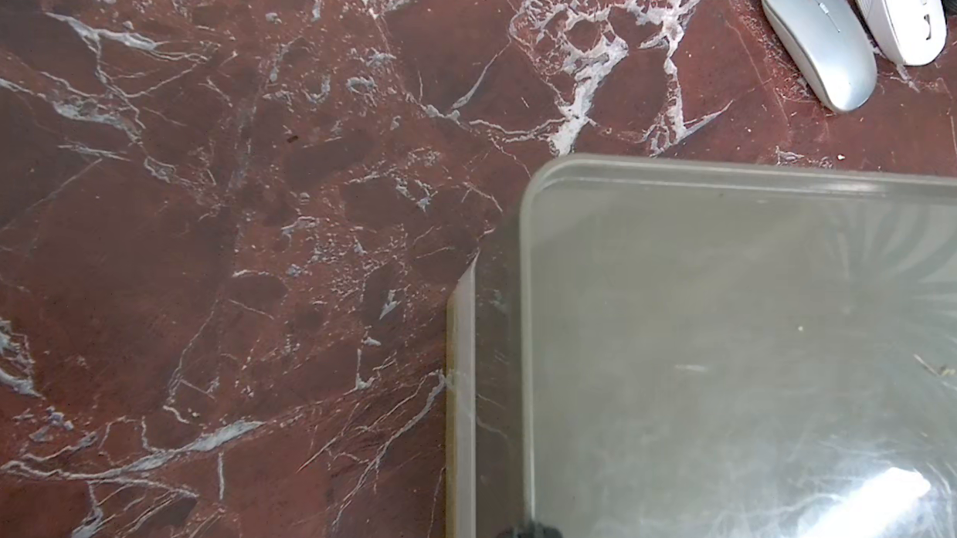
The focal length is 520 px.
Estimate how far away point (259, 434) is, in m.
0.28
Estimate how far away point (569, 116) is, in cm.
34.8
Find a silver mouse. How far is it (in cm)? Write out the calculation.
Pixel: (809, 12)
Opposite edges: (792, 56), (855, 15)
Size in pixels = sqrt((855 - 792)^2 + (56 - 15)^2) = 75 px
Physical size: about 5.7 cm
Distance from the camera = focal length * physical size / size in pixels = 520 * 5.7 / 75 = 39.5 cm
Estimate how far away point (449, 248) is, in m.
0.32
